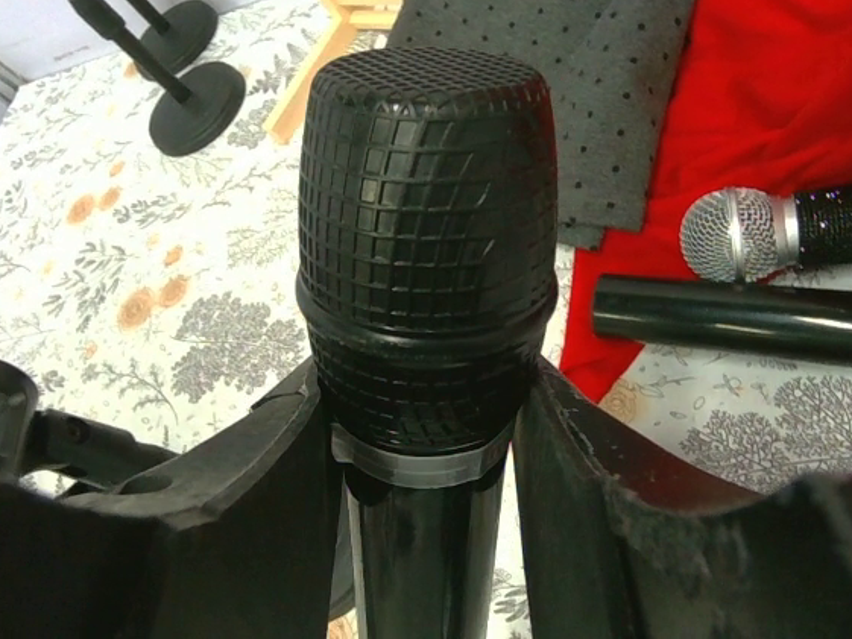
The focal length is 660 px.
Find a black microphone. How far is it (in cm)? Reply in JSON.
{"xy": [429, 138], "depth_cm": 8.5}
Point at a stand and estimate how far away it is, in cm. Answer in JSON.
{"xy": [183, 28], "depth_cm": 72.4}
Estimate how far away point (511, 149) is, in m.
0.089
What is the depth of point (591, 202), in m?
0.378
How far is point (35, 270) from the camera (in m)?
0.647
